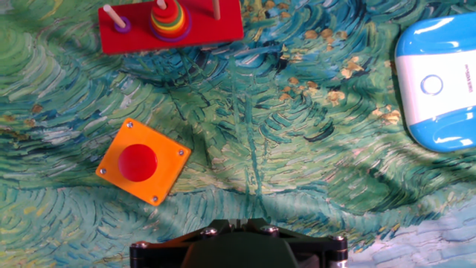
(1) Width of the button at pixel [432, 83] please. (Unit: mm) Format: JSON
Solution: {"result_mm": 26}
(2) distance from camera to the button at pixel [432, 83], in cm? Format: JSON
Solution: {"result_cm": 42.1}
